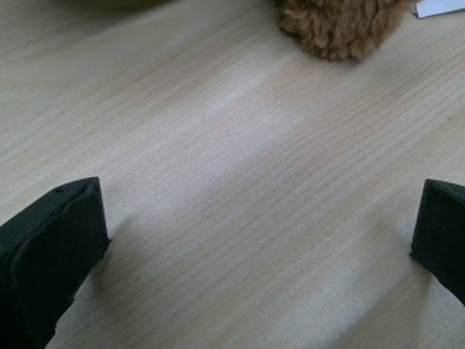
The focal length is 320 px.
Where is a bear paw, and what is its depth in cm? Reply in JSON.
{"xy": [340, 26], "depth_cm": 11.3}
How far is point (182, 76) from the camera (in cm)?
12.7
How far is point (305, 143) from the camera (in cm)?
11.3
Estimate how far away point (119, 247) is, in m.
0.097
